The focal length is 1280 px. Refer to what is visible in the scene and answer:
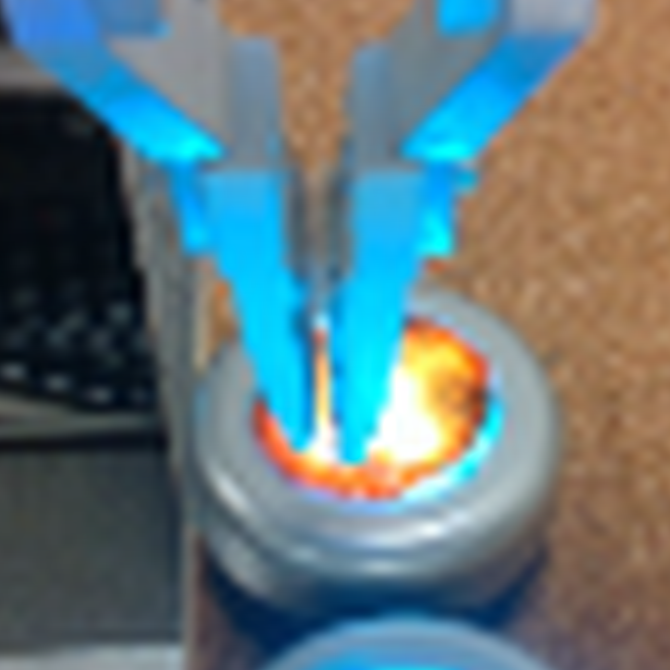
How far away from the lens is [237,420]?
0.229m

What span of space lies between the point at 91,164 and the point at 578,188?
5.520 feet

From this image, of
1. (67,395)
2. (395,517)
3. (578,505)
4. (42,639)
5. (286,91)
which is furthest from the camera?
(67,395)

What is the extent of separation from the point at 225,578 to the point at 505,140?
150 millimetres

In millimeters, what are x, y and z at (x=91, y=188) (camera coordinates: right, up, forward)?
(-370, 222, 1971)

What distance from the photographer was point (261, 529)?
0.716ft

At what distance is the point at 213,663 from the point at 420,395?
65 millimetres

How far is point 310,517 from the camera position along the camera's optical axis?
0.216 metres

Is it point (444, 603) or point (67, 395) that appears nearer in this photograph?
point (444, 603)

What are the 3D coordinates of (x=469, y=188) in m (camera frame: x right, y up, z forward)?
(0.034, 0.037, 0.323)

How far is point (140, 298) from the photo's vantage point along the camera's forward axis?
2.120 m

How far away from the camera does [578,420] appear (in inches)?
10.84

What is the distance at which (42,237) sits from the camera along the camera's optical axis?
221.1 cm

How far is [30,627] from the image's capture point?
1833 millimetres

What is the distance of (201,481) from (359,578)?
3.4cm

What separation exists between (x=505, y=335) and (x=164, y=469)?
1.806 meters

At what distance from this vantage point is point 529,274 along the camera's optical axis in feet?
0.998

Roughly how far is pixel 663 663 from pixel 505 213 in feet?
0.406

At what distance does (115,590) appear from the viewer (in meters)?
1.868

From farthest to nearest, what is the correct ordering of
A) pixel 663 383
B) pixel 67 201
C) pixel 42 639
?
1. pixel 67 201
2. pixel 42 639
3. pixel 663 383

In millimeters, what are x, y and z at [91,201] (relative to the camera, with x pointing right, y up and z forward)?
(-412, 227, 2192)

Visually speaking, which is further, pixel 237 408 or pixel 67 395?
pixel 67 395

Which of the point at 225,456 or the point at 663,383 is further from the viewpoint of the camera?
the point at 663,383
